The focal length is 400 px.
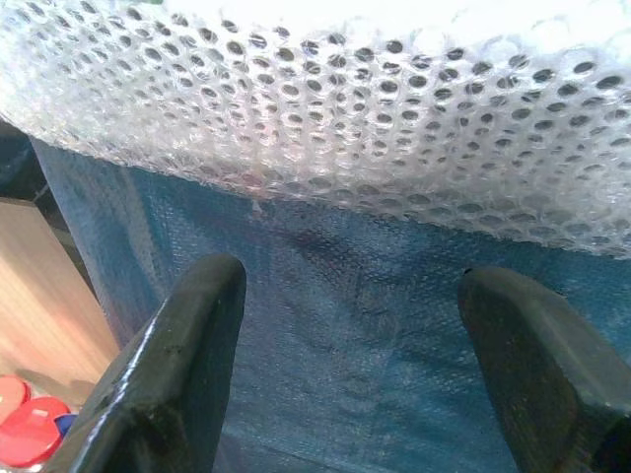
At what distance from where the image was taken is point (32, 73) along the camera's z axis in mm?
141

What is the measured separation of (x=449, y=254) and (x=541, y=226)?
0.037 m

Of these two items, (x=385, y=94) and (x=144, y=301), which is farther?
(x=144, y=301)

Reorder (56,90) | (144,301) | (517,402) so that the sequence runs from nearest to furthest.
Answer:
(517,402) → (56,90) → (144,301)

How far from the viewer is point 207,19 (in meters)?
0.106

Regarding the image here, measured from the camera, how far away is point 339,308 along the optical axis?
19.4 centimetres

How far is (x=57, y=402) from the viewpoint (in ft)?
2.465

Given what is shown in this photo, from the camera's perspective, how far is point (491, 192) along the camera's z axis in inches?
4.94

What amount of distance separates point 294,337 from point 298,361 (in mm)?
20

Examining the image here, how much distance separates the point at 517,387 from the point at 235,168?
11.1 centimetres

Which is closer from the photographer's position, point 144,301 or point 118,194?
point 118,194

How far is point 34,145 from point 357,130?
0.180 meters

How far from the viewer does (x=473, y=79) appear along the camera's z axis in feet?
0.326

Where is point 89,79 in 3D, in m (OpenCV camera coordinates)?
(-0.078, -0.053, 0.135)

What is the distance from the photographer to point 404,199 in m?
0.136

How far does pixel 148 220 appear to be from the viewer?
0.200 meters

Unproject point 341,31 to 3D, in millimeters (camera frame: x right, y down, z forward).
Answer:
(6, -50, 98)

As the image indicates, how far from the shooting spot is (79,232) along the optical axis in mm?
237

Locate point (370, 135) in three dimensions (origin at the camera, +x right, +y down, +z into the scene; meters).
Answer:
(0.015, -0.029, 0.119)

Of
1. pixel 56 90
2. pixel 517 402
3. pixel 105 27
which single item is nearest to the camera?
pixel 517 402

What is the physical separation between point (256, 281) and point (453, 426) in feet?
0.461
